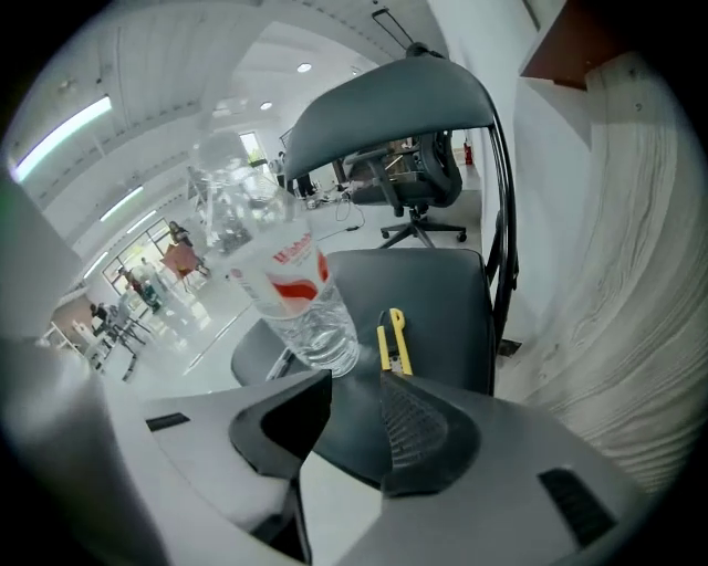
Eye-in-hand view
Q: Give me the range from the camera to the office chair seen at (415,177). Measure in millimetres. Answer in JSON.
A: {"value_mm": 722}
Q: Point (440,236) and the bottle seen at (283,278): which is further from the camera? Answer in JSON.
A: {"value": "point (440,236)"}
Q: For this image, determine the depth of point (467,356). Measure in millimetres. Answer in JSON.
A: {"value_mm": 153}
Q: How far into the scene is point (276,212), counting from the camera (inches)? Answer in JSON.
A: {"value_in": 3.4}
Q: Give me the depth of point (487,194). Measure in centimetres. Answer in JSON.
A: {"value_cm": 72.3}
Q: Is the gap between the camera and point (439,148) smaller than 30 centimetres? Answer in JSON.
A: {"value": false}
